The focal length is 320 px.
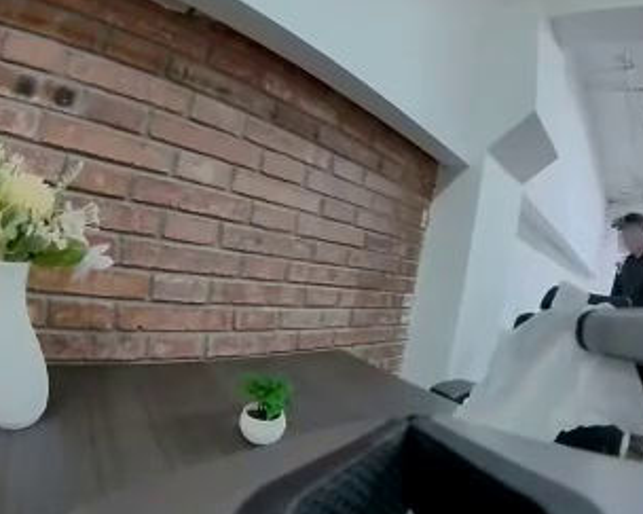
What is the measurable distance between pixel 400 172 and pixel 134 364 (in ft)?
2.871

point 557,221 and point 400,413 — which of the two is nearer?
point 400,413

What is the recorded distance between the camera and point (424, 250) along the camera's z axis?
1108mm

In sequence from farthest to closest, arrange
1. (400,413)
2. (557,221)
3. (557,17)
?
(557,221), (557,17), (400,413)

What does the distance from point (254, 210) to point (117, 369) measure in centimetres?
41.3

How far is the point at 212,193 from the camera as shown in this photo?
0.655 meters

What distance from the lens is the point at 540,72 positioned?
0.852m

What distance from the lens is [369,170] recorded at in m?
0.906

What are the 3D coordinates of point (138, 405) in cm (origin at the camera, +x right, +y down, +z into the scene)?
(-28.7, 21.8, 45.4)

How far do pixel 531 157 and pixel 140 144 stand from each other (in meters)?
1.260

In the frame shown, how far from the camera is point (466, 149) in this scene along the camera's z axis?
98.0cm

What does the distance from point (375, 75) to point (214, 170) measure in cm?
41.7

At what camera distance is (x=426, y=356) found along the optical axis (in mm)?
1047

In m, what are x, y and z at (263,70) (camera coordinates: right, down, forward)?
(-0.142, -0.407, 0.670)

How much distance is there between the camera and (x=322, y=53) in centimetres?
60.2

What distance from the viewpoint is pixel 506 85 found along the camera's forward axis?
2.990 ft

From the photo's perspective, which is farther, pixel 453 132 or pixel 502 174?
pixel 502 174

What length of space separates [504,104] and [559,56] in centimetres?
51.2

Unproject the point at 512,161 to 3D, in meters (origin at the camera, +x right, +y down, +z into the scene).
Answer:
(0.721, -0.381, 1.059)

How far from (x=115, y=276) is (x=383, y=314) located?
75.4 centimetres

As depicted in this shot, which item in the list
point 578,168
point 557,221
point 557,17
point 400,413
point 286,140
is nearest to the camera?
point 400,413

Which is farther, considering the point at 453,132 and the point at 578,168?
the point at 578,168

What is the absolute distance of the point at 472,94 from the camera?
96.4cm
